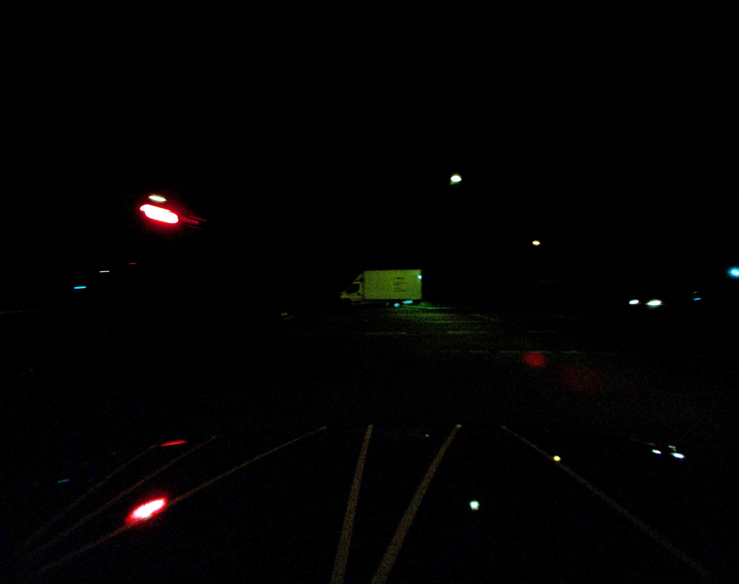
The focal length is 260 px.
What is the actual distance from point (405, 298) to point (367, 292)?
3125 millimetres

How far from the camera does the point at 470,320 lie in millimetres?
12506

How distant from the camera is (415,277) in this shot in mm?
20036

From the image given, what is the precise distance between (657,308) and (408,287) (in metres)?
14.3

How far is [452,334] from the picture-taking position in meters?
9.02

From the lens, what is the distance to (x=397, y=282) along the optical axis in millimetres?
20224

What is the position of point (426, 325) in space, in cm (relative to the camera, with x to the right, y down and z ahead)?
(239, 129, 1107)

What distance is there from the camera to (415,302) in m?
21.4

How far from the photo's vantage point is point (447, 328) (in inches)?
405

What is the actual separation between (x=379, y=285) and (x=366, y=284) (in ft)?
4.09

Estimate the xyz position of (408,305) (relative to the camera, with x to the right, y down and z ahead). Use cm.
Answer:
(300, 85, 2071)

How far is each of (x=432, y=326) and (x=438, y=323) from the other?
0.70 meters

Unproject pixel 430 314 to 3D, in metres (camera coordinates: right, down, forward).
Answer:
(3.33, 1.13, 14.61)

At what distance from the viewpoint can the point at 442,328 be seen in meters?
10.1

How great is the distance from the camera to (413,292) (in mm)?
20147

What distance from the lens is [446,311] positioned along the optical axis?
16.2 meters
